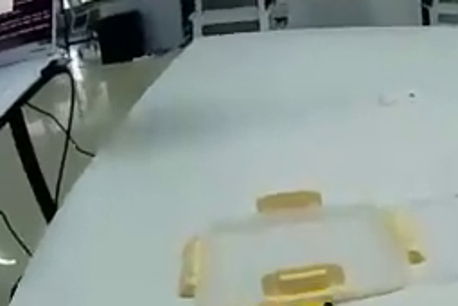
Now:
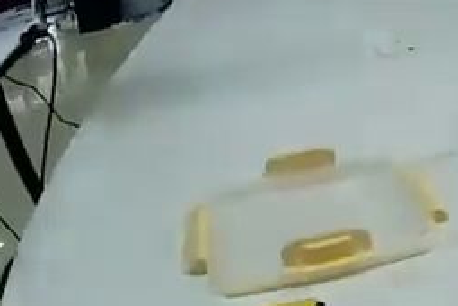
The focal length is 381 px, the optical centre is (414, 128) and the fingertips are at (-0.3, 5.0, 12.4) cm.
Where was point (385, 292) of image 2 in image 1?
out of view
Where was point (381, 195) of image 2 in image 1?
[358, 235]
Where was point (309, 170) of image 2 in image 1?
[296, 208]
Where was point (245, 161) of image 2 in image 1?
[242, 196]
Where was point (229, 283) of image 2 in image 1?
out of view
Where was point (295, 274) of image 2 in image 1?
[273, 302]
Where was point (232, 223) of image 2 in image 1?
[223, 252]
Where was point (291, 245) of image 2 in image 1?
[272, 275]
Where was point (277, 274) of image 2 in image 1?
[258, 301]
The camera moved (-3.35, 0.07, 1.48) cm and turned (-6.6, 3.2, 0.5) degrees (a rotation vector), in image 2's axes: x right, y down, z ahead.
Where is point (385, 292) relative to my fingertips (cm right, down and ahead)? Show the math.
Same point in image 1: out of view, so can't triangulate
Depth by eye ≈ 23.8 cm
Right of the camera ≈ -2.0 cm
Down from the camera ≈ 11.0 cm
From the fingertips = (right, down, depth) − fingertips = (-2.0, 11.0, 23.8) − (-0.3, 5.0, 12.4) = (-1.7, 6.0, 11.4) cm
Would the fingertips close on that exact spot? no
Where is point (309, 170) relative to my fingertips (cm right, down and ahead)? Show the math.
Same point in image 1: (296, 208)
Lens distortion: too large to triangulate
Depth by eye ≈ 31.5 cm
Right of the camera ≈ -8.9 cm
Down from the camera ≈ 3.5 cm
From the fingertips = (right, down, depth) − fingertips = (-8.9, 3.5, 31.5) − (-0.3, 5.0, 12.4) = (-8.6, -1.5, 19.1) cm
Would the fingertips close on that exact spot? no
